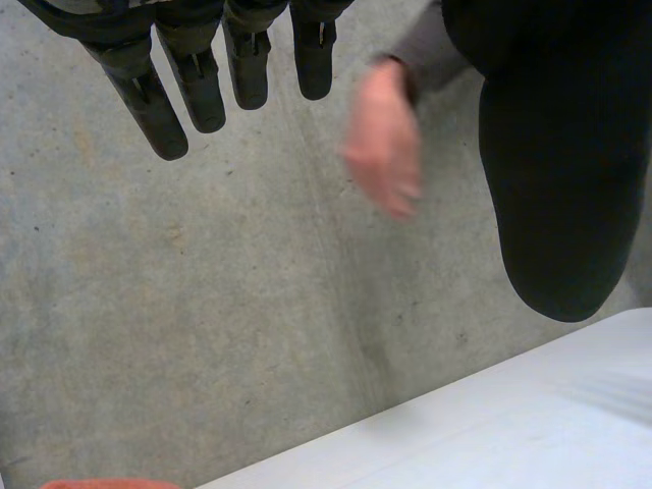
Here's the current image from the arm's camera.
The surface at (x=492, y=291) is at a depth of 32 in.
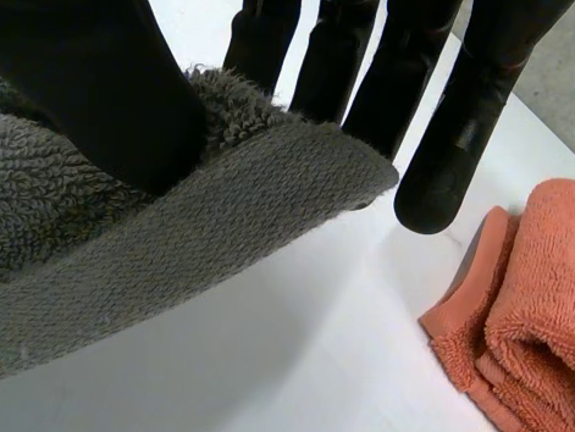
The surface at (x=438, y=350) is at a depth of 10 in.
